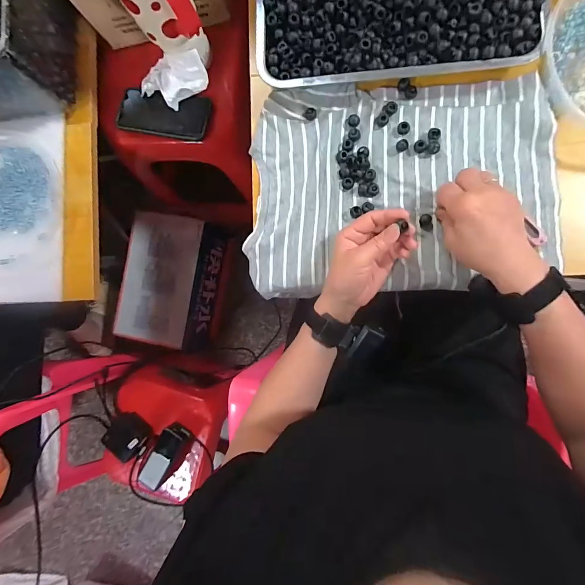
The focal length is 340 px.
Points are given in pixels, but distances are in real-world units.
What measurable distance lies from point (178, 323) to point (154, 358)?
0.373 ft

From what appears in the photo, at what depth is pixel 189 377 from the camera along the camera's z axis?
36.78 inches

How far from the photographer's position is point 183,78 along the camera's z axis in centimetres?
55.9

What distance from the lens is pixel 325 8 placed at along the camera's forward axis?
43.0 cm

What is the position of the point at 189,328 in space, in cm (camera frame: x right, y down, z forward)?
(-26.1, 9.2, 86.0)

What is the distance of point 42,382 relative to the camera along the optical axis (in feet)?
2.360

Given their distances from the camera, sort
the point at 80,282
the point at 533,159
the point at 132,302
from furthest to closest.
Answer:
the point at 132,302, the point at 80,282, the point at 533,159

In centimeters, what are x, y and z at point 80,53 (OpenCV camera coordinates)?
(-35.4, -39.8, 56.5)

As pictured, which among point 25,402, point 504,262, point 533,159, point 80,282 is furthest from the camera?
point 25,402

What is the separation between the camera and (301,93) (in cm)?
46.5

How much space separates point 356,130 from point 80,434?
3.891ft

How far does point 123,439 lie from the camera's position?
71.1 centimetres

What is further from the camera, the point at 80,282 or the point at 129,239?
the point at 129,239

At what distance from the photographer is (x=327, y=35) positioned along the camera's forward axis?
17.32 inches

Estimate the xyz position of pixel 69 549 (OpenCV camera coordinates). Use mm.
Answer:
(-684, 786, 1038)

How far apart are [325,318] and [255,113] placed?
1.010 feet

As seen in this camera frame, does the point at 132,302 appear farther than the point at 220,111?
Yes

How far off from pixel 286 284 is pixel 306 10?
35.0 centimetres

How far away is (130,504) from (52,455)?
1.421 feet

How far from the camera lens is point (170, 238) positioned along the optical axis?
2.824 feet

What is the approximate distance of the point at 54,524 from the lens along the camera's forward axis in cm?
104.9

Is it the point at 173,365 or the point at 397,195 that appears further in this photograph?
the point at 173,365

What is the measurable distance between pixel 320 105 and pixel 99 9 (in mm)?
401
